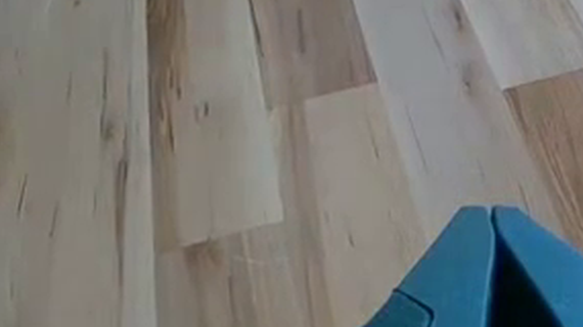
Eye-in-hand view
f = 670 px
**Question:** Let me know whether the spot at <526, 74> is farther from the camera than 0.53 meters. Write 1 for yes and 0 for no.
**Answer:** 0

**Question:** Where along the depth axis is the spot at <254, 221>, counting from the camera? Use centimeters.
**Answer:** The spot at <254, 221> sits about 23.3 centimeters away.

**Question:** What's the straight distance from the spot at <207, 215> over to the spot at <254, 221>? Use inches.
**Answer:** It comes to 0.7 inches.

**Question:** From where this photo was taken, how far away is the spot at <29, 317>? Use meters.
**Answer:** Estimated at 0.232 meters.

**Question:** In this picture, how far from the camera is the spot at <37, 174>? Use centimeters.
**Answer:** Estimated at 26.5 centimeters.

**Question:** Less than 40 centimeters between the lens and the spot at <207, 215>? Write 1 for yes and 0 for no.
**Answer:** 1

